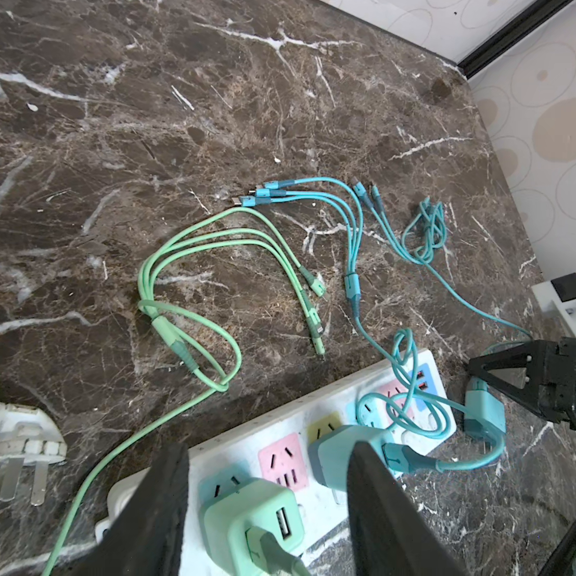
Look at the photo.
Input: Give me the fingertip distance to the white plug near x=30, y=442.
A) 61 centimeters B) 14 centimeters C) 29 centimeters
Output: B)
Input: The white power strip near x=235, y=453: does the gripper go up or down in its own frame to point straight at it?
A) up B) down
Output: B)
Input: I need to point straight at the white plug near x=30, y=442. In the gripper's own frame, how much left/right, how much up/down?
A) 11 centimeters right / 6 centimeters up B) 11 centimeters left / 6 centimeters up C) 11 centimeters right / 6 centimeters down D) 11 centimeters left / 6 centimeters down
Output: D)
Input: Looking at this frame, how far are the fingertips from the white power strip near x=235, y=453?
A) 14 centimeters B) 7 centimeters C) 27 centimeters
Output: A)
